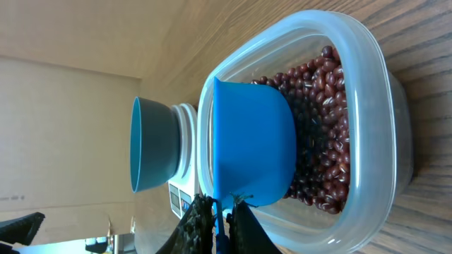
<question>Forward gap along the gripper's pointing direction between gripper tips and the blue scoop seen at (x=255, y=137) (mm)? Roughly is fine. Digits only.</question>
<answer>30</answer>
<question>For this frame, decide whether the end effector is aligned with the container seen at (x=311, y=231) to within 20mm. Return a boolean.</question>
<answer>false</answer>
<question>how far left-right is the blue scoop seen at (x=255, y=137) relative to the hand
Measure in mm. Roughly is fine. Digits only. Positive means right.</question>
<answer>+15</answer>
